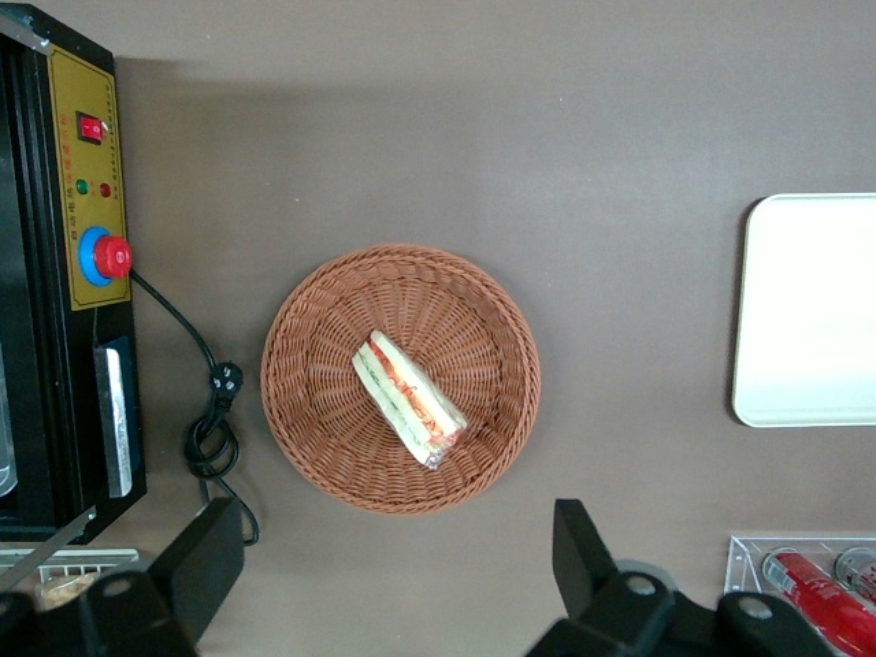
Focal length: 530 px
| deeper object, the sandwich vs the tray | the tray |
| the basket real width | 29.1 cm |
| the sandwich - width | 5.7 cm |
